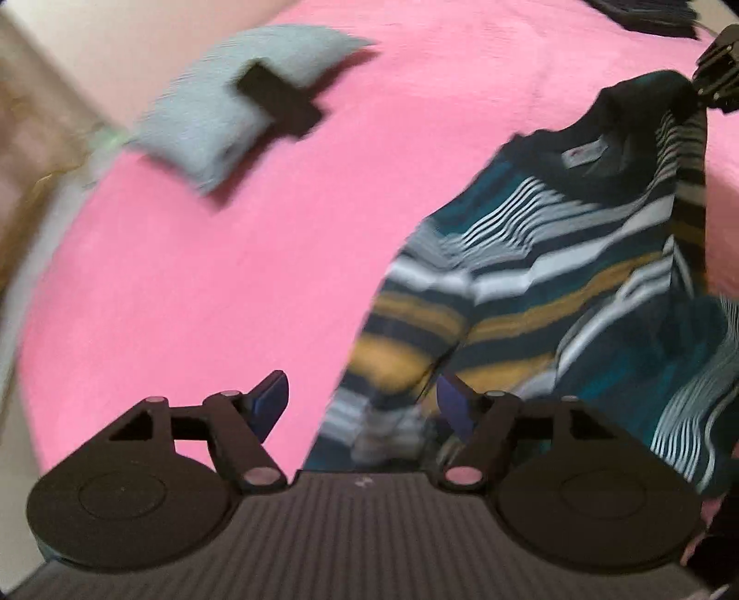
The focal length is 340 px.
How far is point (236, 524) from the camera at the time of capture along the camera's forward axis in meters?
0.048

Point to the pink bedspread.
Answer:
(208,276)

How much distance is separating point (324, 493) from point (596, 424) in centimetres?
7.7

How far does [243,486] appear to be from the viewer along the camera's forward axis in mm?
60

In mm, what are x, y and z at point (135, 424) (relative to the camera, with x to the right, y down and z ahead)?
(-69, 34, 80)

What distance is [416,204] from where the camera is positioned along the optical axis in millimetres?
341

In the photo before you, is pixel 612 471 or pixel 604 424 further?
pixel 604 424

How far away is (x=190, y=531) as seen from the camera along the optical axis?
4.3 cm

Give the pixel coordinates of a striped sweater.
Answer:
(554, 258)

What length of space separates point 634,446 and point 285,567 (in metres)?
0.081

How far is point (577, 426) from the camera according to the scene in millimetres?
86

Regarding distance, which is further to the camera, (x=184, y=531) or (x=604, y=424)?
(x=604, y=424)

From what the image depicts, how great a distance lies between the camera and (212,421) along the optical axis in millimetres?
86

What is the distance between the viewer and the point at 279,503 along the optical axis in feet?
0.179

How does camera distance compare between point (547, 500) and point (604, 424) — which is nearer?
point (547, 500)

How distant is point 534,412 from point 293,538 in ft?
0.252

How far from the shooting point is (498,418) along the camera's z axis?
0.291 ft

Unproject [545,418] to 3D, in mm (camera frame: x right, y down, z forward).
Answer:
(51, 32, 87)

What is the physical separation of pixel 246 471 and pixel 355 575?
3.5 cm
